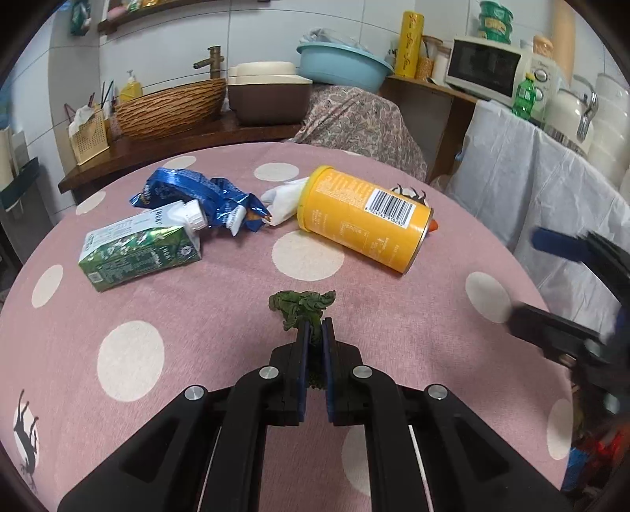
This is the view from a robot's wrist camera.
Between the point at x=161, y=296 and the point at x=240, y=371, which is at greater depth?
The point at x=161, y=296

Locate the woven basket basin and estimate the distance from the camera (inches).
x=169, y=104, 18 inches

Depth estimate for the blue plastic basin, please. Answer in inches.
~22 inches

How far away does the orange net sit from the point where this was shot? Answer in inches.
Orange net not found

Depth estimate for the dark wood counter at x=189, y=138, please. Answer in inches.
~20 inches

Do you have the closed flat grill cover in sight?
No

